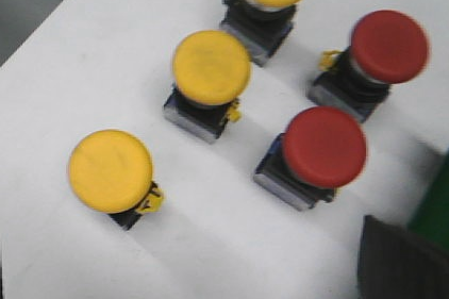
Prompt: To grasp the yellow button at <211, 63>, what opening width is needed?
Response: The yellow button at <211, 63>: about 3.6cm.

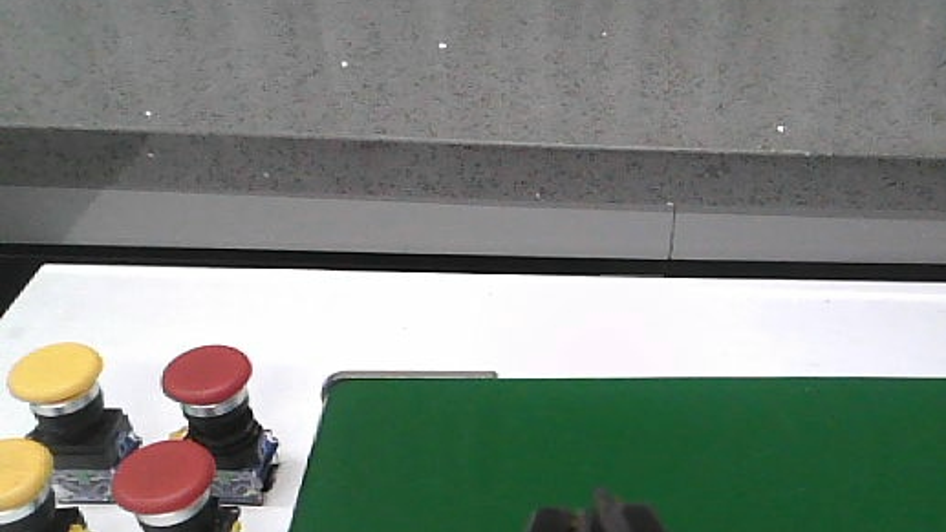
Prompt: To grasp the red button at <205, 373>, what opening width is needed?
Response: The red button at <205, 373>: about 3.7cm.

